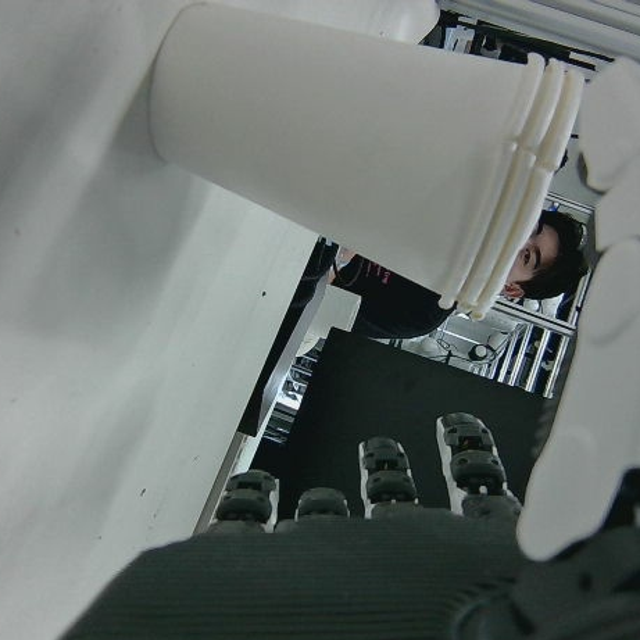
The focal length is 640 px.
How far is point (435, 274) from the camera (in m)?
0.188
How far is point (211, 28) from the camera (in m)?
0.188
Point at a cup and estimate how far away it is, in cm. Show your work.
Location: (336, 140)
Edges: (159, 51), (542, 201)
Span in pixels = √((542 - 159)² + (201 - 51)²) = 411 px
Physical span ≈ 11.8 cm
Distance = focal length · physical span / span in pixels = 640 · 11.8 / 411 = 18.4 cm
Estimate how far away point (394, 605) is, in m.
0.081
